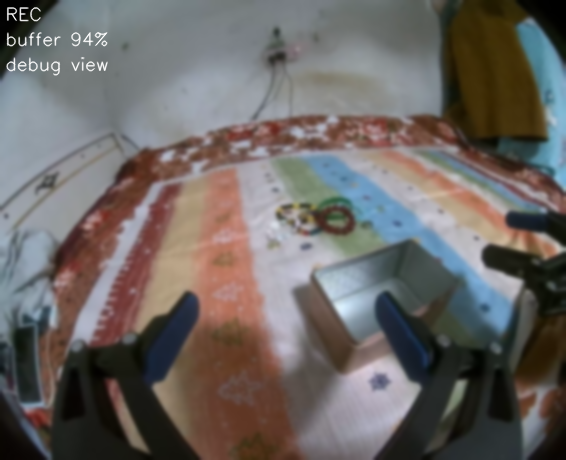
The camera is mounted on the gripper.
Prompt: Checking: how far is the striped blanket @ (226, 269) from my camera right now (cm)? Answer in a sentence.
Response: As far as I can tell, the striped blanket @ (226, 269) is 31.9 centimeters from the camera.

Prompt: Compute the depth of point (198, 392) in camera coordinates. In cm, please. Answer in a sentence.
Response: From where the picture was taken, point (198, 392) is about 16.2 centimeters away.

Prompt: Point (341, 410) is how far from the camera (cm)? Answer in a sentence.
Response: From the viewpoint of this photo, point (341, 410) is 14.5 centimeters away.

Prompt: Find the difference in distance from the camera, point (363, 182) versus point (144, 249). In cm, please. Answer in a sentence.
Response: Behind point (144, 249), at a greater camera distance, sits point (363, 182), by 16.3 centimeters.

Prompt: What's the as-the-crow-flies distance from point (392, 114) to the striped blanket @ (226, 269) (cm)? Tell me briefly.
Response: Straight-line distance, point (392, 114) to the striped blanket @ (226, 269): 134.7 centimeters.

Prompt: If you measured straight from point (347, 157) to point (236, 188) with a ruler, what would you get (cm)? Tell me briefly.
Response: The estimated distance from point (236, 188) to point (347, 157) is 41.1 centimeters.

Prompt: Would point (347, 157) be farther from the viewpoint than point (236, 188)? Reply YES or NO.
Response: YES

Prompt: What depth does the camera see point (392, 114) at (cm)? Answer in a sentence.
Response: In this image, the depth of point (392, 114) is roughly 109.9 centimeters.

